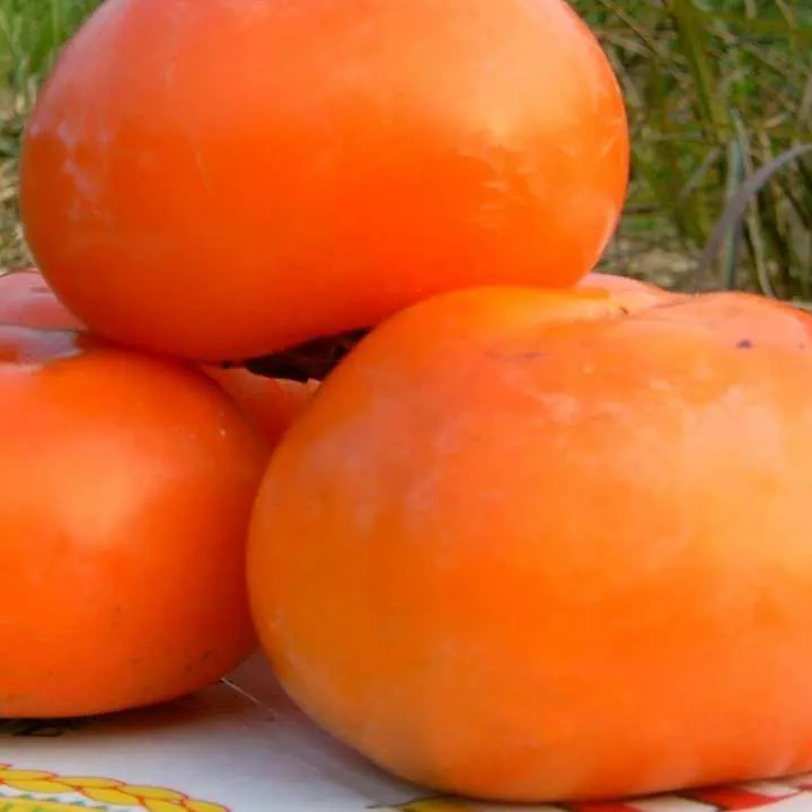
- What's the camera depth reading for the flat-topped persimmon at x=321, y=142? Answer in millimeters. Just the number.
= 355
